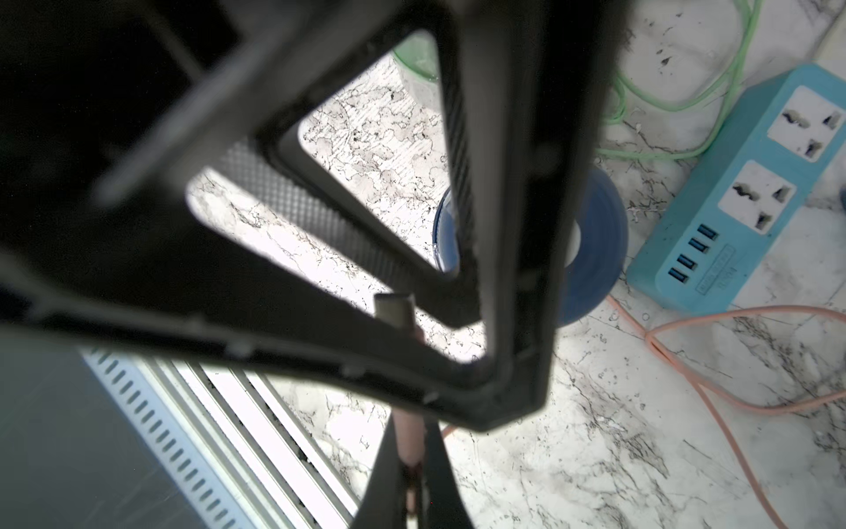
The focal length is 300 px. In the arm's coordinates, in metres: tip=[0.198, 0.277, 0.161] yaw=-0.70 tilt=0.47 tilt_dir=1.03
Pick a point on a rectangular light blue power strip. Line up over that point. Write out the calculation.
Rectangular light blue power strip: at (744, 169)
Going straight down, the gripper lands at: (428, 322)
Offset right in the picture ≈ 0.204 m
Offset up in the picture ≈ 0.104 m
Picture right, in the arm's axes = (cos(yaw), sin(yaw)) = (cos(-0.70), sin(-0.70)) = (0.765, -0.644)
Picture up, in the arm's axes = (-sin(yaw), cos(yaw)) = (0.644, 0.765)
Move = offset right × picture right + offset up × picture up = 0.204 × (0.765, -0.644) + 0.104 × (0.644, 0.765) = (0.223, -0.052) m
Target = tip + move = (0.198, 0.277) + (0.223, -0.052) = (0.421, 0.225) m
Length of the move = √(0.223² + (-0.052)²) = 0.229 m
Lined up before moving (within 0.02 m)? 0.229 ≥ 0.02, so no
